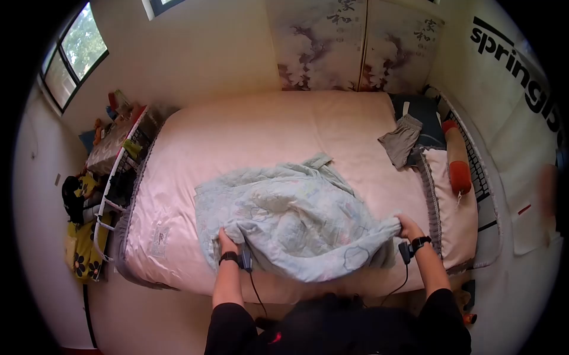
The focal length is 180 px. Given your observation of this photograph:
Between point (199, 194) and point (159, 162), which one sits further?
point (159, 162)

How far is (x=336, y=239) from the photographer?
709mm

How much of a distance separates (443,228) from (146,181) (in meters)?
1.832

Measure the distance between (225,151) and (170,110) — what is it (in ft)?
2.843

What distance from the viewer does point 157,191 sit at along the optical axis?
0.961 metres

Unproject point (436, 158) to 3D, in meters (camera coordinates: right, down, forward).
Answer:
(0.794, -0.172, 0.743)

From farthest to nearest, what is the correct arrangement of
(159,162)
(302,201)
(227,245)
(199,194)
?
(159,162) → (199,194) → (302,201) → (227,245)

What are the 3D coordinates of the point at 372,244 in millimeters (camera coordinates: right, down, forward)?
(277, 183, 553)

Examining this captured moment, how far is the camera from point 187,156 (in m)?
1.070

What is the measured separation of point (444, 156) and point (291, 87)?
3.806 ft

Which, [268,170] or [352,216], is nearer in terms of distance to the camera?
[352,216]

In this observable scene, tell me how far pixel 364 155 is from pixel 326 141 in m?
0.237

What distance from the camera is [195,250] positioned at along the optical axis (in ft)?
2.610

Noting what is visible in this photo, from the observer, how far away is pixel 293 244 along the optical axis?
2.466ft

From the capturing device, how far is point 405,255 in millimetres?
454

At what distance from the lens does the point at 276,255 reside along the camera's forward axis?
0.651 metres

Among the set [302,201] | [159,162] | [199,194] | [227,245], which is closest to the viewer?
[227,245]

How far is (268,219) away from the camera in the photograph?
2.811 ft

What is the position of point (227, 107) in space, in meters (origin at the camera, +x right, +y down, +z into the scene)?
(-0.485, -0.643, 1.248)

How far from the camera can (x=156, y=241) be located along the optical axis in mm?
799

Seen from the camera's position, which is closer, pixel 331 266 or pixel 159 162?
pixel 331 266

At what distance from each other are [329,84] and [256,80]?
1.800 feet

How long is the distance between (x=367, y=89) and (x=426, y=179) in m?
0.870
